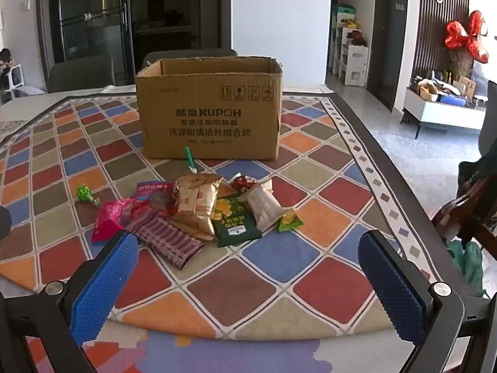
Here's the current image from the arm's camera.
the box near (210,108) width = 22.9 centimeters
